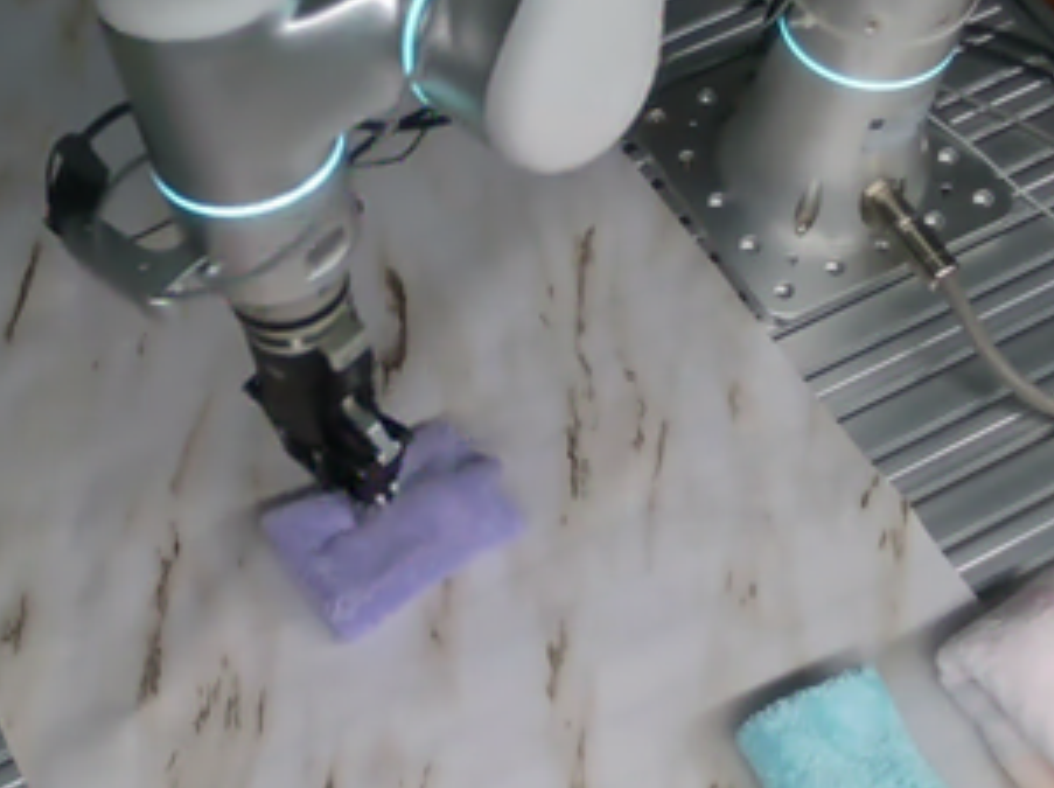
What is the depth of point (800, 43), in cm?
109.0
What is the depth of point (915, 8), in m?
1.017
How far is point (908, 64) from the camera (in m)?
1.065
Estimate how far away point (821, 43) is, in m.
1.071
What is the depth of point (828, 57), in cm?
107.5
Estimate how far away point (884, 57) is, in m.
1.057
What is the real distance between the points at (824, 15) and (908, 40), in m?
0.056
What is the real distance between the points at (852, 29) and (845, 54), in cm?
2.3
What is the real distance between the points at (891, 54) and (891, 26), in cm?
2.6
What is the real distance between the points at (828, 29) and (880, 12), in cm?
4.3
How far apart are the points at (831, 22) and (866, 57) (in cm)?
3.4
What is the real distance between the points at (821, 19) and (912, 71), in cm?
7.3
